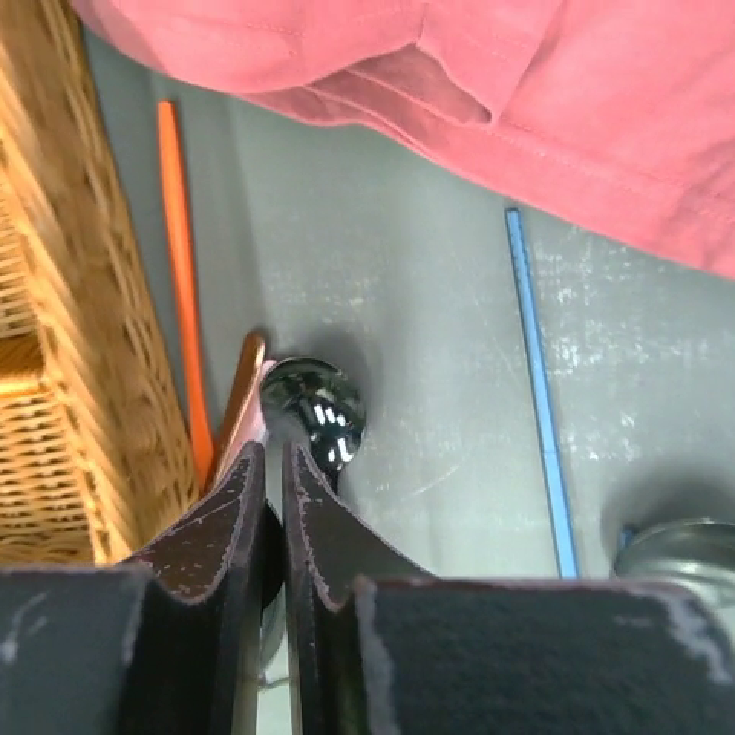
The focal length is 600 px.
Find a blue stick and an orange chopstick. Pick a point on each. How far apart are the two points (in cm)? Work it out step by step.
Blue stick: at (564, 544), depth ≈ 22.2 cm
Orange chopstick: at (173, 175), depth ≈ 22.6 cm
Gap across the image ≈ 20.1 cm
Depth gap = 22.6 - 22.2 = 0.4 cm
Straight-line distance = √(gap across the image² + depth gap²) = √(20.1² + 0.4²) = 20.1 cm
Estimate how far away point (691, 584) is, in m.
0.202
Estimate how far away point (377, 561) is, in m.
0.079
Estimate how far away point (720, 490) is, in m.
0.205
